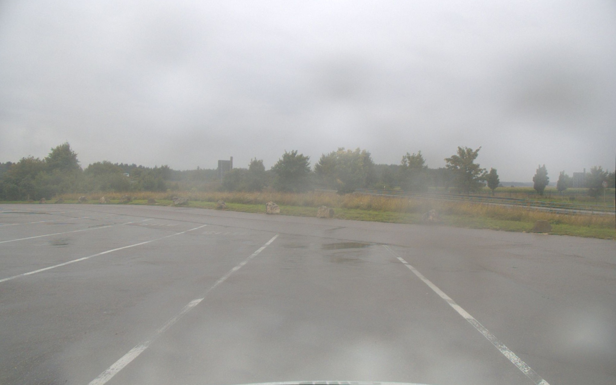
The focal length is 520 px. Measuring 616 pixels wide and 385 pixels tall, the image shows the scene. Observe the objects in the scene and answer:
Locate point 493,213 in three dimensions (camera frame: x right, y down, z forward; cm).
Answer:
(824, 104, 2367)

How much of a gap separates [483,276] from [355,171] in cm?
5478

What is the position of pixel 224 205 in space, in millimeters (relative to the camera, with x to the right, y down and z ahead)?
(-5886, 1038, 34532)

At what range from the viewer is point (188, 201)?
39.0 metres

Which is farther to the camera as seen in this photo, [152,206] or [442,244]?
[152,206]

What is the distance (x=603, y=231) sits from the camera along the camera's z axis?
1787 centimetres

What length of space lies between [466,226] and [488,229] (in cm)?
113

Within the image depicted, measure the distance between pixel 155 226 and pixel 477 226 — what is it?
1327 centimetres

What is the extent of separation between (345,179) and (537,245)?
49042mm

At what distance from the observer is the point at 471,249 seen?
1421cm

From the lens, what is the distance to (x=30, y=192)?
230ft

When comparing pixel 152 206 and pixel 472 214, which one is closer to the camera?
pixel 472 214

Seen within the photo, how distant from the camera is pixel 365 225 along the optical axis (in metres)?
22.5

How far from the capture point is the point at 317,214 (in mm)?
27882

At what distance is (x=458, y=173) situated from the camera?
73.7 meters

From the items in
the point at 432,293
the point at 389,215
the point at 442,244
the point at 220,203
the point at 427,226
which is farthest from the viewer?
the point at 220,203

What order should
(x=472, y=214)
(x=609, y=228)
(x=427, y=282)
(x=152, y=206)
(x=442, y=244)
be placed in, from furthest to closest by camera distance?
(x=152, y=206)
(x=472, y=214)
(x=609, y=228)
(x=442, y=244)
(x=427, y=282)

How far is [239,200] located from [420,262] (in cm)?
2722

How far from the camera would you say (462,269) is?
1059 cm

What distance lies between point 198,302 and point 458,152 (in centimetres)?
7083

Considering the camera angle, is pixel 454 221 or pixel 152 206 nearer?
pixel 454 221

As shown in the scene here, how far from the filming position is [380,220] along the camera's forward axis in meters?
24.7

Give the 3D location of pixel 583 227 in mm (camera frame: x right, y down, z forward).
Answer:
(10076, 1364, 19276)
